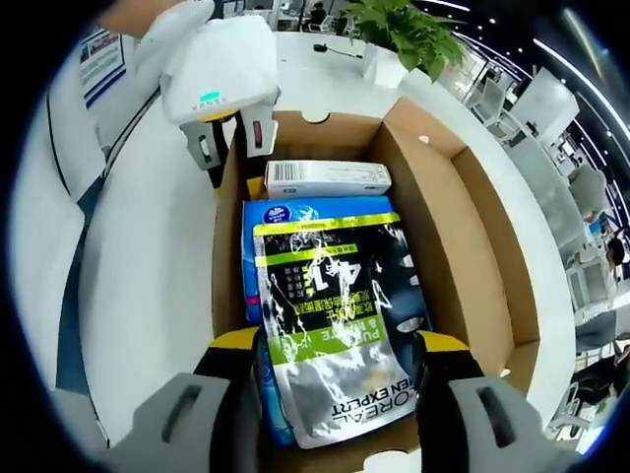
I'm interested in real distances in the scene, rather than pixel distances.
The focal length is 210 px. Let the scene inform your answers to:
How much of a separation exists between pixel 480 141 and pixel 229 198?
0.741 meters

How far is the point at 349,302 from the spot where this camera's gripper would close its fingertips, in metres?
0.017

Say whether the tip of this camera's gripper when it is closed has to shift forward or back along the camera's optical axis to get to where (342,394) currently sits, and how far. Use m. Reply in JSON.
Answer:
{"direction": "back", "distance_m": 0.020}

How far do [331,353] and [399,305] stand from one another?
0.061 meters

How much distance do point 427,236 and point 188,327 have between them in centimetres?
23.0

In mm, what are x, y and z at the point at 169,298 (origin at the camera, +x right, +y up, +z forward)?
(-159, -59, 159)

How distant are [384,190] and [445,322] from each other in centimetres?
13.4

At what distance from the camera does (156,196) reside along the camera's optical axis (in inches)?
8.01

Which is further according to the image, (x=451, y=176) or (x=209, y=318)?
(x=451, y=176)

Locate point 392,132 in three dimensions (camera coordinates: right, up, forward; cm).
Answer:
(7.0, 11.6, 19.5)

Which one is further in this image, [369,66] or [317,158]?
[369,66]

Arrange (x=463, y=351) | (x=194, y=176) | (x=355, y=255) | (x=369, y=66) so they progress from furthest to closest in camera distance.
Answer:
(x=369, y=66)
(x=194, y=176)
(x=355, y=255)
(x=463, y=351)

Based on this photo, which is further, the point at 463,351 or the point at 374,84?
the point at 374,84

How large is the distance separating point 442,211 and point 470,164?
0.159 meters

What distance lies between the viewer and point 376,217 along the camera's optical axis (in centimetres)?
17.6

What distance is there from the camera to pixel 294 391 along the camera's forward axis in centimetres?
10.4

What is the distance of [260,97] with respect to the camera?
0.083 metres

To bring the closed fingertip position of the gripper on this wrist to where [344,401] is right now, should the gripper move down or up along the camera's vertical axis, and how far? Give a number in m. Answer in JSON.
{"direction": "down", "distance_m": 0.050}

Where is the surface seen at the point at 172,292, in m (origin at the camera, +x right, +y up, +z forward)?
(-0.157, -0.053, 0.163)

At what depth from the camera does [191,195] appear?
0.703 feet

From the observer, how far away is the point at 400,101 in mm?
181

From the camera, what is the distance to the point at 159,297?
0.513 ft

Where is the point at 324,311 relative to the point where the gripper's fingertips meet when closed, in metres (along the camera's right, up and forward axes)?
(-0.013, 0.007, 0.005)

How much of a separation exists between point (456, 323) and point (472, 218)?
14.7cm

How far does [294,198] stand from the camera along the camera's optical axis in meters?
0.174

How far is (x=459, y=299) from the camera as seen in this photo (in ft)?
0.405

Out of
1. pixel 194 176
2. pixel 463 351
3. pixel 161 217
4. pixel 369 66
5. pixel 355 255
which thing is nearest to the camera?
pixel 463 351
